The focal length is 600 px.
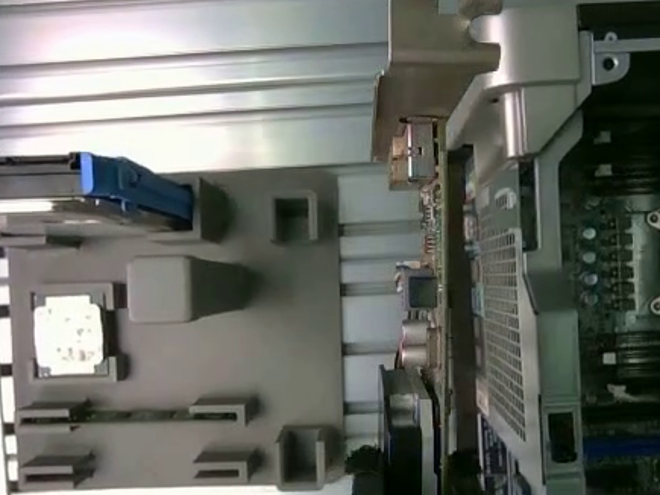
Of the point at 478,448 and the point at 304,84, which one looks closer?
the point at 478,448

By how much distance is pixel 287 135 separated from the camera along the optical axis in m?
0.407

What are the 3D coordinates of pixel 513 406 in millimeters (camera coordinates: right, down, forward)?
(86, 74, 270)

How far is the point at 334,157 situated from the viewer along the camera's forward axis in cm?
40.4

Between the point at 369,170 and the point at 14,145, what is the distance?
24.0 cm

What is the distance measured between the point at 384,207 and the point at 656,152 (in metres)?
0.177

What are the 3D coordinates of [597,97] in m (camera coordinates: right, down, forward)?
(0.151, -0.085, 0.332)

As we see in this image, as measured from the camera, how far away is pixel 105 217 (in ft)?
0.935

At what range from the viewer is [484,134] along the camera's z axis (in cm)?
31.3

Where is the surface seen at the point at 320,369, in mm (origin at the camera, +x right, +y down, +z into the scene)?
(-6, 81, 393)

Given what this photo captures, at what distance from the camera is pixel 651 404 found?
0.357 meters

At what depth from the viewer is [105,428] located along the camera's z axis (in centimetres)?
40.0

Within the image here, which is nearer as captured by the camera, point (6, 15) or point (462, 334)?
point (462, 334)

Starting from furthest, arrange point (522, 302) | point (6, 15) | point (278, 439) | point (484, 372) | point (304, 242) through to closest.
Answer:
1. point (6, 15)
2. point (304, 242)
3. point (278, 439)
4. point (484, 372)
5. point (522, 302)

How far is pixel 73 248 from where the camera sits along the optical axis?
15.87 inches

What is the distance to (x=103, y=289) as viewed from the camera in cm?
39.6

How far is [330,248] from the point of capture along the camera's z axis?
1.301ft

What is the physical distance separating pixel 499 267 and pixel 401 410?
0.525 feet

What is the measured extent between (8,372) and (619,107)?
17.00 inches

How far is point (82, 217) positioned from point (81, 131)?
0.160 m

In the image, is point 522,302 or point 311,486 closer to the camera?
point 522,302

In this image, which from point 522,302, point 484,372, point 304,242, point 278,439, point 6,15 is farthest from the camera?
point 6,15

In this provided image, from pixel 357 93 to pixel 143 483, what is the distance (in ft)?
0.971
